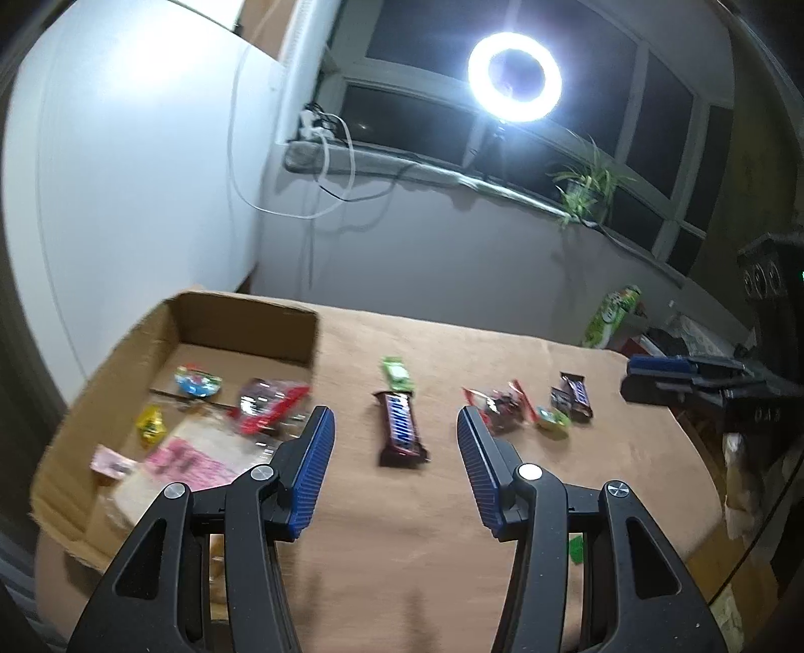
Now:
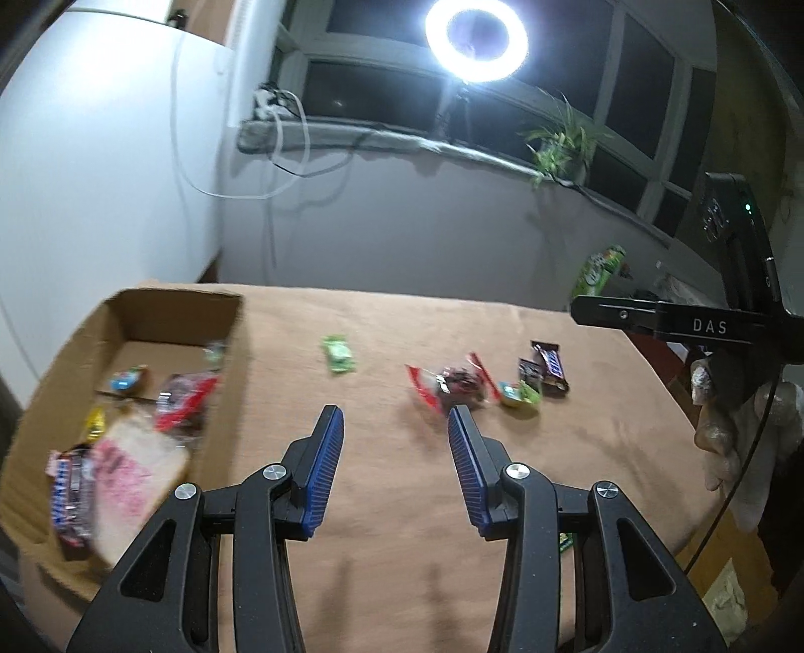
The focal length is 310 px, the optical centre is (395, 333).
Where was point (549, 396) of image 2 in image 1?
[577, 421]
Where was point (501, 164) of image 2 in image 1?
[532, 203]
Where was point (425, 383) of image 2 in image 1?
[477, 404]
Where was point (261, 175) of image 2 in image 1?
[305, 195]
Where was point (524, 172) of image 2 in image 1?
[553, 212]
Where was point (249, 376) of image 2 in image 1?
[314, 389]
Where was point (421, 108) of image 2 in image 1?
[458, 143]
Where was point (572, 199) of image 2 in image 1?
[594, 239]
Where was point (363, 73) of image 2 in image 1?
[399, 102]
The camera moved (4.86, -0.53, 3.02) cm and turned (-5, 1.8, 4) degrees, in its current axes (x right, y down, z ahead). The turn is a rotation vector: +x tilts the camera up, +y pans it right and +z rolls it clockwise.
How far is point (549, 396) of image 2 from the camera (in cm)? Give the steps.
Same point in image 1: (577, 421)
Lens distortion: too large to triangulate
Estimated depth ≈ 31.2 cm
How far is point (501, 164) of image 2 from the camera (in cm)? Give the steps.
Same point in image 1: (532, 203)
Lens distortion: too large to triangulate
Estimated depth ≈ 66.8 cm
